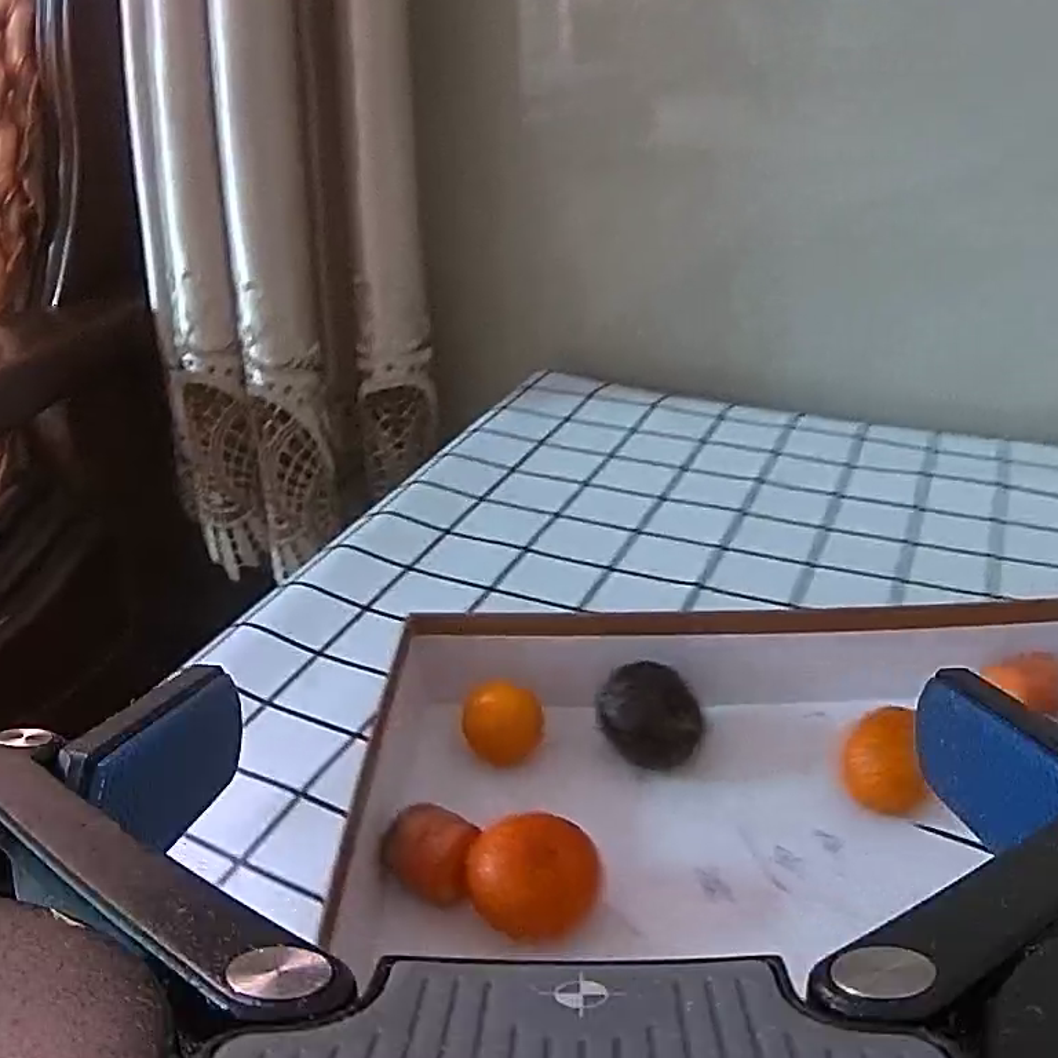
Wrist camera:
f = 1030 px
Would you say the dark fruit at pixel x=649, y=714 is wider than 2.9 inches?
No.
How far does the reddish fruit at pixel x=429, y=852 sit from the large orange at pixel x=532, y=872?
About 1.5 inches.
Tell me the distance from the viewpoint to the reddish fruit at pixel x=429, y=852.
About 12.1 inches.
